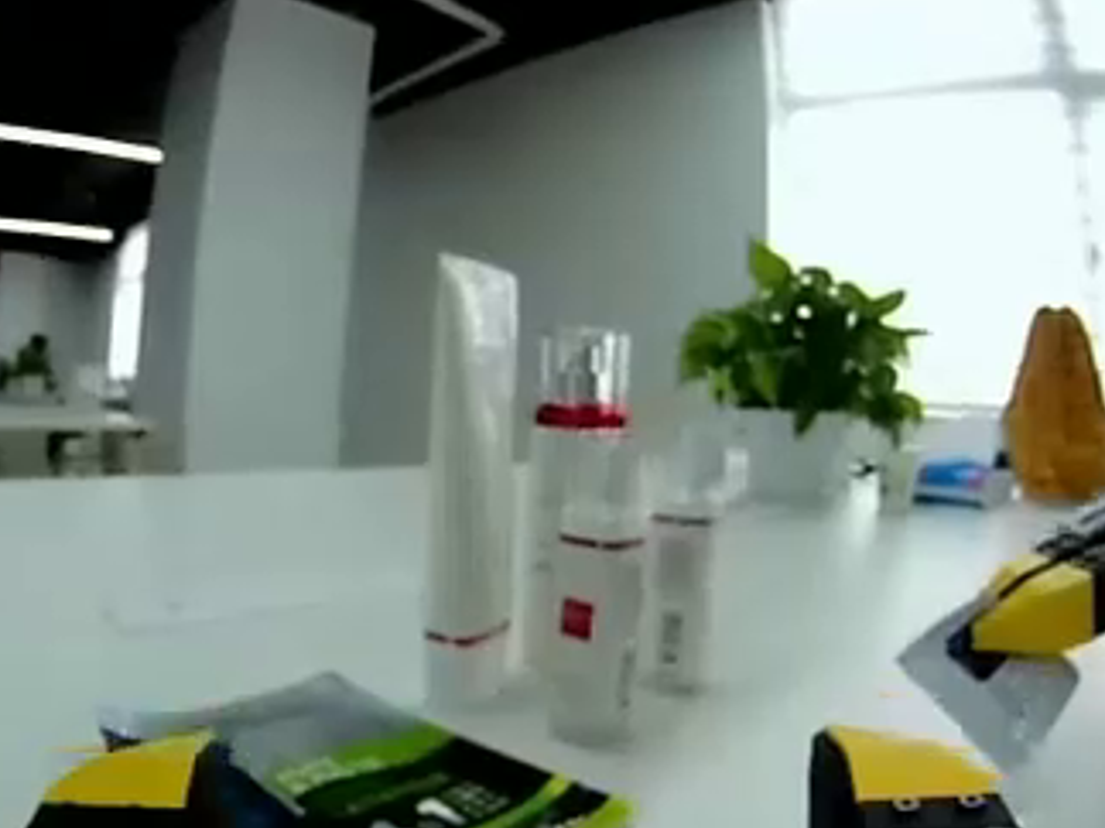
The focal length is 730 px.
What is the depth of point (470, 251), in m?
3.321
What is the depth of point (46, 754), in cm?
20.1
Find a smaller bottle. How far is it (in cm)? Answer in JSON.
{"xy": [600, 521], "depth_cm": 26.0}
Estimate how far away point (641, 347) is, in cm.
274.6
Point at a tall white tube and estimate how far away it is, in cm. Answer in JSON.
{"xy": [473, 319], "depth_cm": 28.1}
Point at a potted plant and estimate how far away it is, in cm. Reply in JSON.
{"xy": [815, 350], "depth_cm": 92.4}
